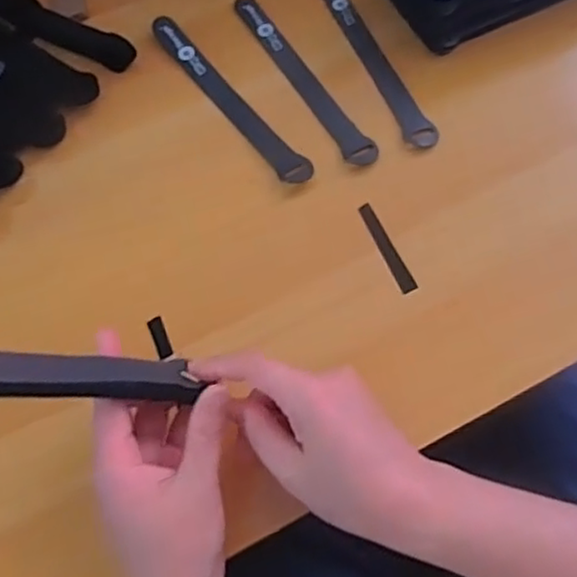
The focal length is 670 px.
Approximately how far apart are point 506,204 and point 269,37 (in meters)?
0.237

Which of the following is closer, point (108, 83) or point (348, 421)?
point (348, 421)

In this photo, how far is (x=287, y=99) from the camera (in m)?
0.507

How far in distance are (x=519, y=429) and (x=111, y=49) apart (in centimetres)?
41.7

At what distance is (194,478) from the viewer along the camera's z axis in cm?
37.6

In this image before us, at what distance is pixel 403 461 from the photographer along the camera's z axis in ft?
1.200

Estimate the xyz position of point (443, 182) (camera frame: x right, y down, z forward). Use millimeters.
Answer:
(115, -80, 483)

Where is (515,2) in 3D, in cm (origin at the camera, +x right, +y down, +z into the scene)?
(18.2, -22.8, 49.2)

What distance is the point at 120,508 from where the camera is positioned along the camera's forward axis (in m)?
0.371

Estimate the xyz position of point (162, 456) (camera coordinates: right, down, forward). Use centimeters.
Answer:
(-6.9, 9.0, 40.7)

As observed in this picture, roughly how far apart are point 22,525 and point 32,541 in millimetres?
12

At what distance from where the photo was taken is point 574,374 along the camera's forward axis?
0.453 metres

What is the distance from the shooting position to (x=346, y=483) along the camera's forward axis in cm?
35.8

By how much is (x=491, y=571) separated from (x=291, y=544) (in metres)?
0.164

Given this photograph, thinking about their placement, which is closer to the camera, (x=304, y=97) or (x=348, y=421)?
(x=348, y=421)

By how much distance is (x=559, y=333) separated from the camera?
1.478 feet

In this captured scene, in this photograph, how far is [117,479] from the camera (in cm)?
37.2

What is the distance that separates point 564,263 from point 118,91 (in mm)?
366

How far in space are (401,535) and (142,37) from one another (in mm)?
415

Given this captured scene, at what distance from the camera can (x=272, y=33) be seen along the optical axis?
53.4cm
